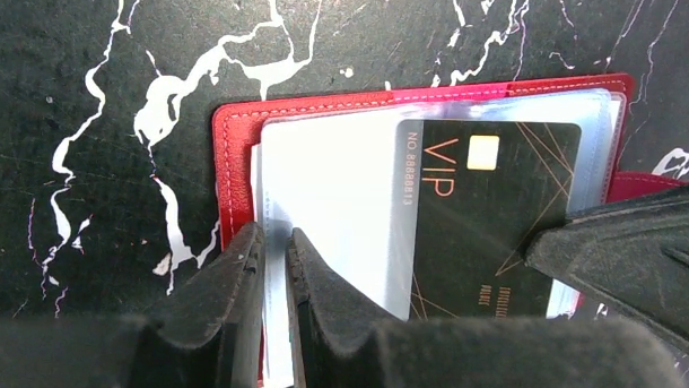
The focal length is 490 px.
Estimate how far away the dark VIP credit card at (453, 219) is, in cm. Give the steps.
Real size ≈ 5.3 cm
Opposite edges: (394, 218), (562, 222)
Size in pixels = √((562 - 394)² + (222 - 218)²) = 168 px
Depth = focal length × real size / size in pixels = 490 × 5.3 / 168 = 15.5 cm
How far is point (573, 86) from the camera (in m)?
0.176
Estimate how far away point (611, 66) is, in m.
0.181
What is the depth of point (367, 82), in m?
0.153
